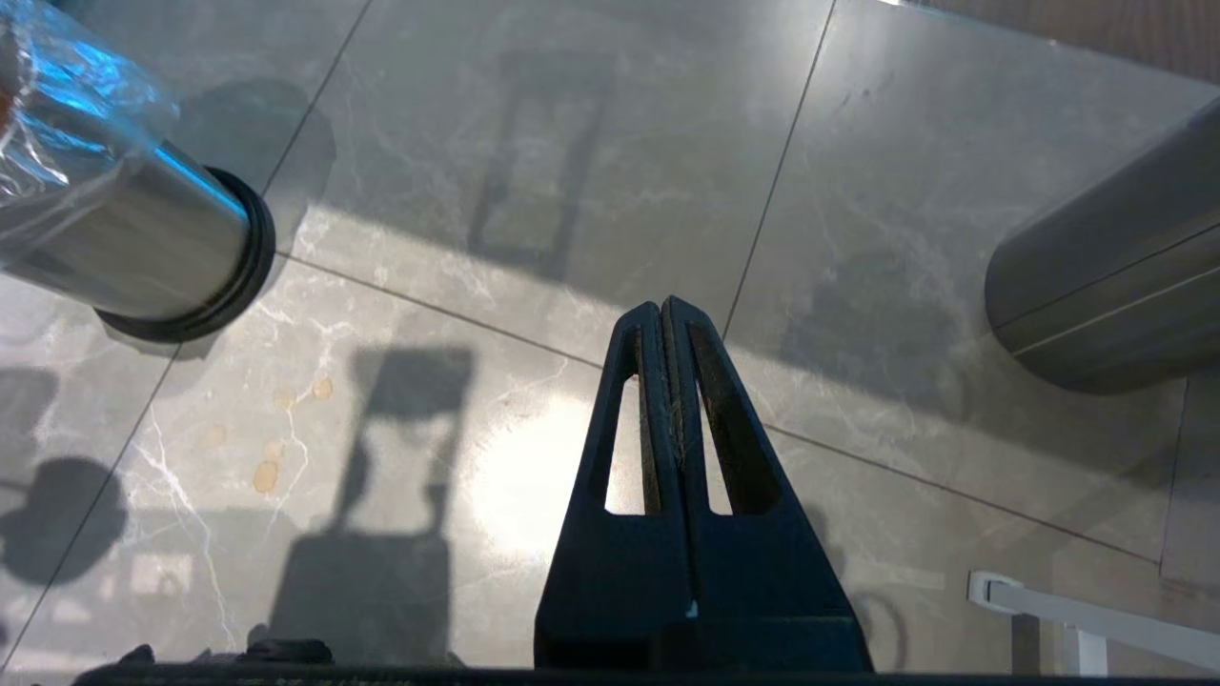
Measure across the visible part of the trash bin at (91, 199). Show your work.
Physical size ≈ 20.8 cm
Endpoints: (33, 282), (166, 94)
Size in the image = sqrt((166 - 33)^2 + (282 - 94)^2) = 230 px
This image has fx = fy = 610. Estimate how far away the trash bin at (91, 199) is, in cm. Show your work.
Distance from the camera = focal length * physical size / size in the image = 610 * 20.8 / 230 = 55.2 cm
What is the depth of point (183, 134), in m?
0.786
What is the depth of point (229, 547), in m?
0.663
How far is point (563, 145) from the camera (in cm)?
76.8
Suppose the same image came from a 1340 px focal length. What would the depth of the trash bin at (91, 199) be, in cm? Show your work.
Distance from the camera = focal length * physical size / size in the image = 1340 * 20.8 / 230 = 121.2 cm
